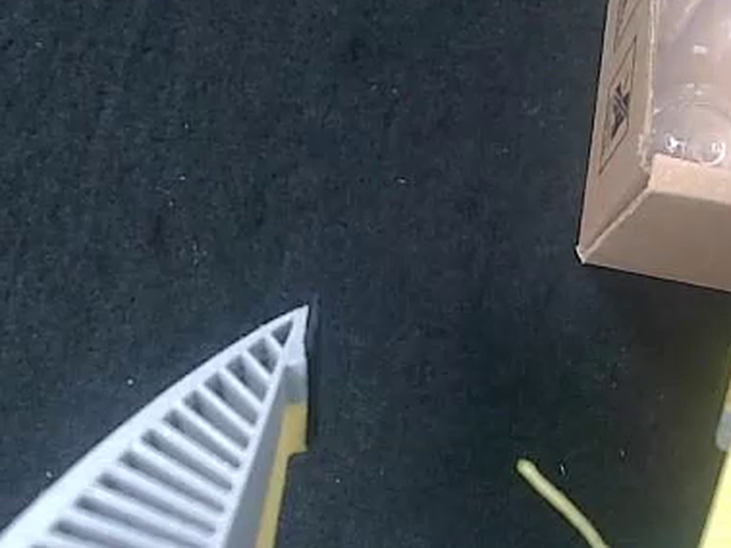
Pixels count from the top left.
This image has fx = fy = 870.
(1) Please report the distance between the lens and pixel (676, 209).
Solution: 15.6cm
(2) Tell me how far into the scene pixel (178, 35) sits, measured from the camera.
Solution: 21.4cm
(3) For pixel (382, 238) and pixel (184, 494), how much farther from the camera is the first?
Solution: 10.7cm
(4) Tell me how far into the scene pixel (245, 394) sits, measured from the camera.
Solution: 10.9cm
(5) Using depth, how far is pixel (68, 211) from pixel (382, 238)?
Solution: 7.1cm
(6) What depth would a depth sensor at the camera report for pixel (68, 211)?
Solution: 20.1cm
(7) How far away from the viewer does pixel (564, 525) sit?
Solution: 18.5cm
